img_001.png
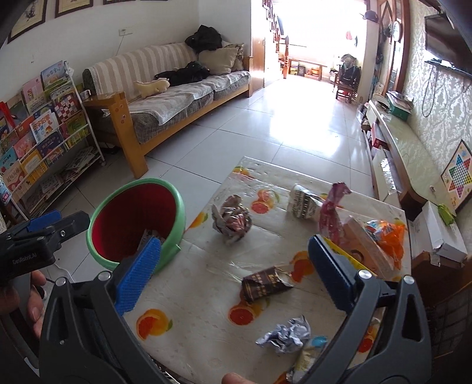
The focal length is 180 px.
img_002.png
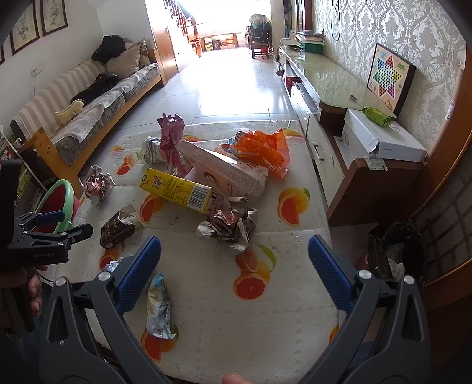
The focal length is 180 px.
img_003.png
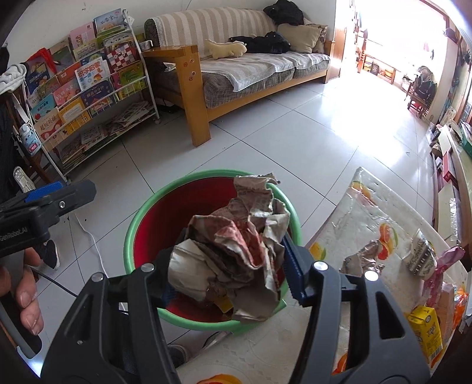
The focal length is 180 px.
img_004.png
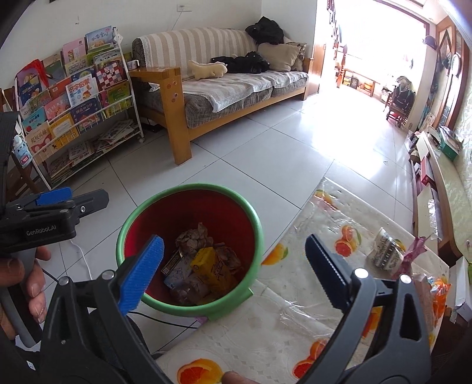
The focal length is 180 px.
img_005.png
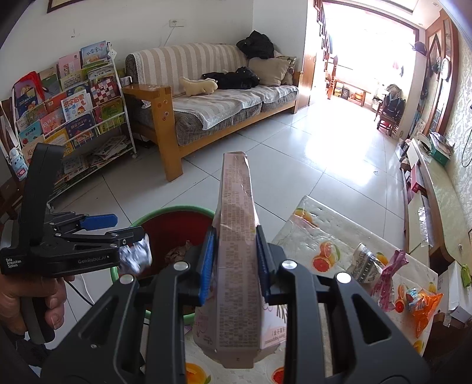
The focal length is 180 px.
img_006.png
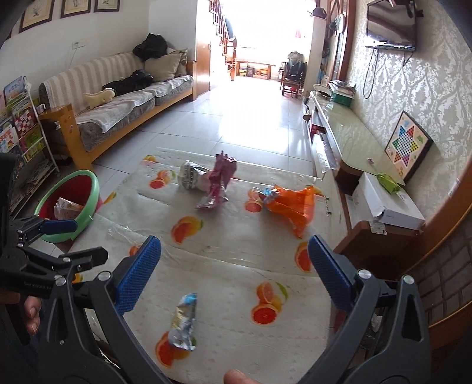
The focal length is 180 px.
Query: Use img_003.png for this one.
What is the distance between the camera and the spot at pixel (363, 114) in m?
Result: 1.364
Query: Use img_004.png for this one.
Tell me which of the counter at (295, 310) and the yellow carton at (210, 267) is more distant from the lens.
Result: yellow carton
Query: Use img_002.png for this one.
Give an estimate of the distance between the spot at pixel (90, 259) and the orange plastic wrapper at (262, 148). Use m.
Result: 0.381
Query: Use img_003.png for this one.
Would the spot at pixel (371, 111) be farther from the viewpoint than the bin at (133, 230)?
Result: yes
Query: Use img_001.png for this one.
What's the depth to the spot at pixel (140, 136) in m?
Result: 1.003
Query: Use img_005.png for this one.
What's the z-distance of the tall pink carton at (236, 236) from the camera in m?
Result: 0.107
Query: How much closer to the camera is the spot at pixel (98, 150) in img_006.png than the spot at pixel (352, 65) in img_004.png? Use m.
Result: 1.965
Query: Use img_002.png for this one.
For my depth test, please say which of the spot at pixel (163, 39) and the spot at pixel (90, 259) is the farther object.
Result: spot at pixel (163, 39)
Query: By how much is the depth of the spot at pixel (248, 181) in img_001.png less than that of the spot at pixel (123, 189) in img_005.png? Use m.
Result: 0.601
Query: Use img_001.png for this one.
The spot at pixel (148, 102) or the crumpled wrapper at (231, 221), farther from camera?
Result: spot at pixel (148, 102)
